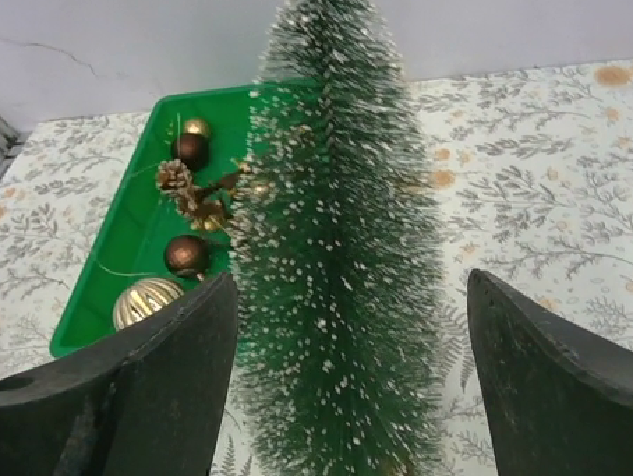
Hey, how wide's the brown ball located at column 187, row 258?
About 48 millimeters, judging by the image.
What's the distance to the green tray from the camera position?
The depth is 649 millimeters.
